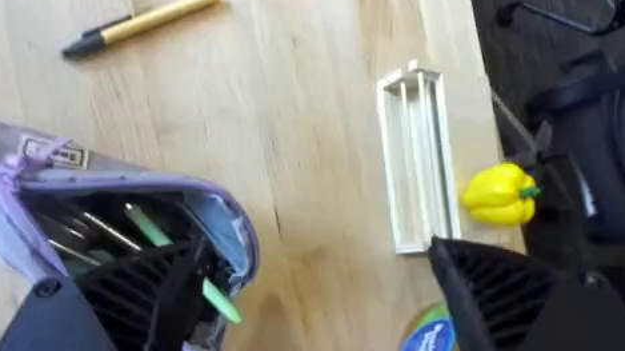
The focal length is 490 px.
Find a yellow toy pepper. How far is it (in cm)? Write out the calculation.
Location: (501, 190)
Opposite edges: (468, 185), (534, 200)
Span in the image = √((534 − 468)² + (200 − 185)²) = 68 px
Real span ≈ 6.0 cm
Distance = focal length × real span / span in the image = 490 × 6.0 / 68 = 43.2 cm
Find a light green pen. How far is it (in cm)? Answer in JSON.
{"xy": [133, 212], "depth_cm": 33.5}
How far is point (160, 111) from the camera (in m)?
0.41
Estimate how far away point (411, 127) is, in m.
0.52
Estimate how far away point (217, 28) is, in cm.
44.4
